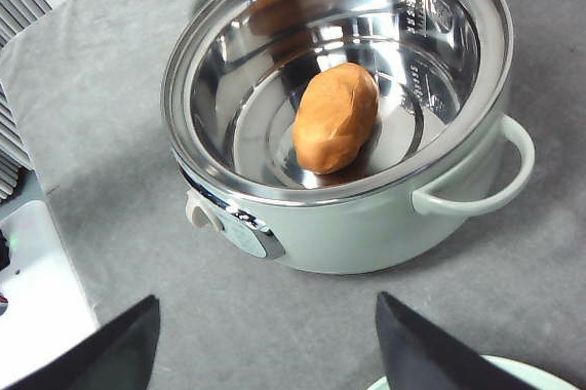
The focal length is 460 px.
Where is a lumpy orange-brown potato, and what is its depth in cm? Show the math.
Location: (336, 116)
Edge pixels: (315, 173), (354, 63)
Span in pixels = √((354 - 315)² + (173 - 63)²) = 117 px
Real span ≈ 8.9 cm
Depth = focal length × real span / span in pixels = 460 × 8.9 / 117 = 35.0 cm
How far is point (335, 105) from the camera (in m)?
0.34
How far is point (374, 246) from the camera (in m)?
0.31
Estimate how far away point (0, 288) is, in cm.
48.4
